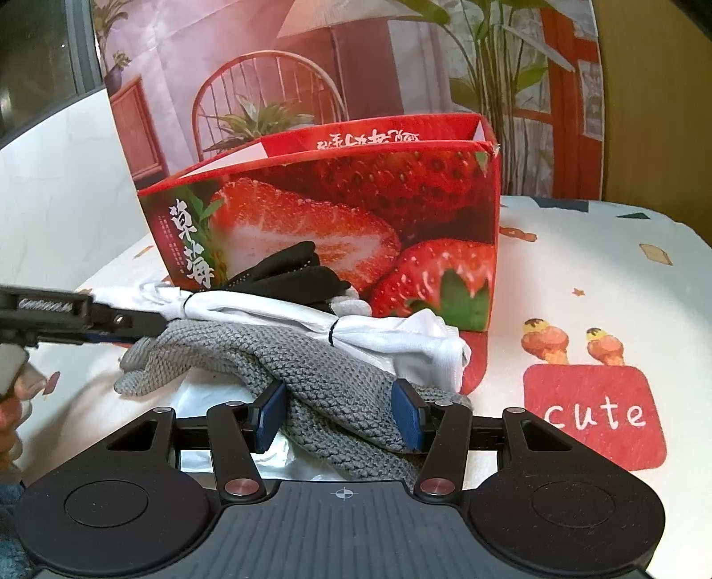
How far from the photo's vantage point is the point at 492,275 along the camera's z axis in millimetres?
189

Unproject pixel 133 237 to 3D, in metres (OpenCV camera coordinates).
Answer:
(-0.794, -0.283, 1.073)

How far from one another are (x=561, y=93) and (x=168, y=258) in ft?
2.143

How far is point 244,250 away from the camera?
0.252 metres

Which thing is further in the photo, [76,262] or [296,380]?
[76,262]

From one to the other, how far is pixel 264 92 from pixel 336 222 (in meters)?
0.581

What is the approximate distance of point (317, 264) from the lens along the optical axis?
0.227 m

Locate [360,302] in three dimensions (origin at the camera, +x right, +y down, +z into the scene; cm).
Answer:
(1.3, -0.6, 22.3)

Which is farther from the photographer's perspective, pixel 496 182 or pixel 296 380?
pixel 496 182

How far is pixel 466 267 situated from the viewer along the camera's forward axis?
0.630 feet

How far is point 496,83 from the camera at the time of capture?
0.432 m

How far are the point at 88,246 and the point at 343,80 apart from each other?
42.21 inches

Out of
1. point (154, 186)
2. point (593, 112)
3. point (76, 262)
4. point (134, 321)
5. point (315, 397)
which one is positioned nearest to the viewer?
point (315, 397)

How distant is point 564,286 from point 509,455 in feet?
0.781

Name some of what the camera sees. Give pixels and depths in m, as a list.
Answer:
- cloth-covered table [600,276]: 0.238 m
- strawberry box [338,214]: 0.202 m
- grey knit [311,370]: 0.130 m

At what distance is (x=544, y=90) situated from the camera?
0.402 metres

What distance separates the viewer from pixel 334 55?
497 mm

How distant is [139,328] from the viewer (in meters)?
0.186
